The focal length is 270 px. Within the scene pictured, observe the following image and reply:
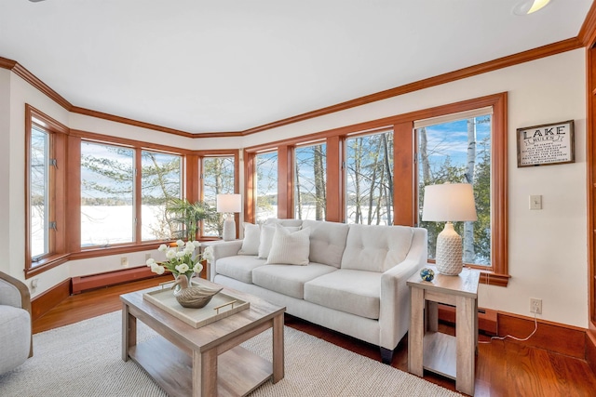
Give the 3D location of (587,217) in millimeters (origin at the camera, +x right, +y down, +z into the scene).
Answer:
(2128, 137, 1985)

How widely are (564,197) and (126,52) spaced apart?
3.66 metres

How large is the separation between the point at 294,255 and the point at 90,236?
2.94 m

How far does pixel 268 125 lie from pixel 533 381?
156 inches

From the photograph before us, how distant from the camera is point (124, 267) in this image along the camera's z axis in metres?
3.91

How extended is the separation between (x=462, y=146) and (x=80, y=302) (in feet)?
14.8

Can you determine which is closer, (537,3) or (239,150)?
(537,3)

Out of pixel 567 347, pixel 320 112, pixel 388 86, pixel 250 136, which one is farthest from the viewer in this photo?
pixel 250 136

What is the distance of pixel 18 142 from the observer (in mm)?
2498

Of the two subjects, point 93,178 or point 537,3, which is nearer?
point 537,3

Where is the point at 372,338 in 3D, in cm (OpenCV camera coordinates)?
(55, 102, 197)

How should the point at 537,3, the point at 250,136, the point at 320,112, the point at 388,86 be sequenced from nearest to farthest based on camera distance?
the point at 537,3
the point at 388,86
the point at 320,112
the point at 250,136

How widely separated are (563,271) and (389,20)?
2.29 meters

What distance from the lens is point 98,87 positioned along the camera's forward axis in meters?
2.88

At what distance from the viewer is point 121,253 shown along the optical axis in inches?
153

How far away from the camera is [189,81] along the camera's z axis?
2.75 meters

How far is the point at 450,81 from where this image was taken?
8.54 ft

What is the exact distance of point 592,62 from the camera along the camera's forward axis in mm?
1953

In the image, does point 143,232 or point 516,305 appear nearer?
point 516,305

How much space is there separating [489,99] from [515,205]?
965 mm

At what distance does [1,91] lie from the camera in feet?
7.59

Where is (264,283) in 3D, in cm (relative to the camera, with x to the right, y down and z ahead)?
(-32, 83, 264)

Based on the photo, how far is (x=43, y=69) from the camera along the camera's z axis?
2486 mm
